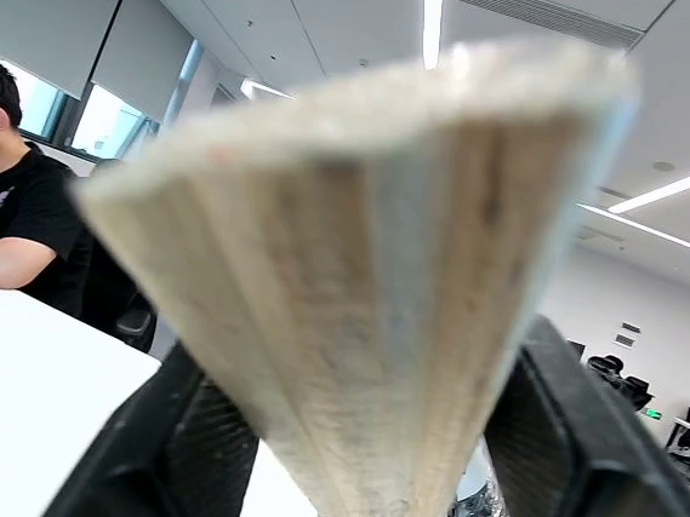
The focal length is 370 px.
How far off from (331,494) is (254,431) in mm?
27

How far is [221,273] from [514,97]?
39 millimetres

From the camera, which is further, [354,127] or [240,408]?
[240,408]

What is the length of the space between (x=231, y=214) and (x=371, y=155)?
0.055 feet

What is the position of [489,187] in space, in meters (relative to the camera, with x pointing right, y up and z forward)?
(0.015, 0.008, 0.039)

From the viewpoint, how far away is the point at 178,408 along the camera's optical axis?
5.6 cm

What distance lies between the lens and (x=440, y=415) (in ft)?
0.195

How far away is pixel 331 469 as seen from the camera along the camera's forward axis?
7.1 centimetres

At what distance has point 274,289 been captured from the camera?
4.6 cm

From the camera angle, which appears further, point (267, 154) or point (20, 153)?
point (20, 153)

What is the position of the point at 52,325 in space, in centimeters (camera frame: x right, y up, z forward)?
(-61.3, -14.1, 79.6)

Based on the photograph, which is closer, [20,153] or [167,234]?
[167,234]

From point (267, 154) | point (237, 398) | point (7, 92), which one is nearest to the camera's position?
point (267, 154)

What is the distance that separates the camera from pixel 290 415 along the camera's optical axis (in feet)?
0.202

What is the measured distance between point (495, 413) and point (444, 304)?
0.122 feet

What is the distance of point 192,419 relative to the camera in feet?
0.182

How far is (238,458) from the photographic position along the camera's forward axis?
0.066 metres

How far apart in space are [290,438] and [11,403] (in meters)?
0.667

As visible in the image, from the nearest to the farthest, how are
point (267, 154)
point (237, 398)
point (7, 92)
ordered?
1. point (267, 154)
2. point (237, 398)
3. point (7, 92)

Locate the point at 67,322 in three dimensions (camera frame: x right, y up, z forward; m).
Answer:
(-0.605, -0.142, 0.826)

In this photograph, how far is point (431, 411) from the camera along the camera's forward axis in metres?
0.059

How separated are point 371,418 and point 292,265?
32mm

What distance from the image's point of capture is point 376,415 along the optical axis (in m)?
0.059
